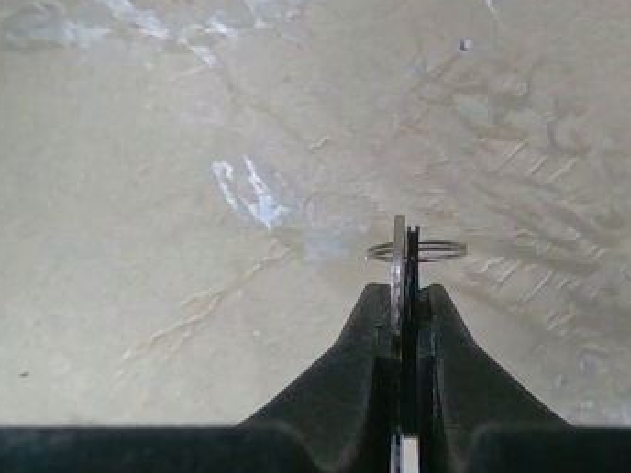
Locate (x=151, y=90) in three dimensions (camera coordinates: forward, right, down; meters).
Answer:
(0.209, -0.046, -0.041)

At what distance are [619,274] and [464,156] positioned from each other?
0.054 metres

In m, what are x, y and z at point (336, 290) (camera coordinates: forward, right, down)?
(0.206, 0.006, 0.015)

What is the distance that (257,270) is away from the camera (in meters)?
0.210

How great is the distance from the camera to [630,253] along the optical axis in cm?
19.0

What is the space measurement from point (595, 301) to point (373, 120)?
80 millimetres

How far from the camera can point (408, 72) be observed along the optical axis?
0.643 feet

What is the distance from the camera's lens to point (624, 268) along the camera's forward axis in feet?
0.627

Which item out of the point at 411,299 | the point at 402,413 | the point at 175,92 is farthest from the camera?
the point at 175,92

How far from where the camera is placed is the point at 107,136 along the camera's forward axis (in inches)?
8.40

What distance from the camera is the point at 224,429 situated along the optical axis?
0.117ft

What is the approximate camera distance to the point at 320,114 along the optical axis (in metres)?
0.202

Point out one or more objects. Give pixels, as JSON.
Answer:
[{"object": "flat key", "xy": [400, 253]}]

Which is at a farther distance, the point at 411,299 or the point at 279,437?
the point at 411,299

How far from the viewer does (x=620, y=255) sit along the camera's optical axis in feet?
0.626

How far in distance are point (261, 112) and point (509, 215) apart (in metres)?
0.075

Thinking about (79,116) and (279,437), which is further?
(79,116)

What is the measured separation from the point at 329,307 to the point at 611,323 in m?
0.080
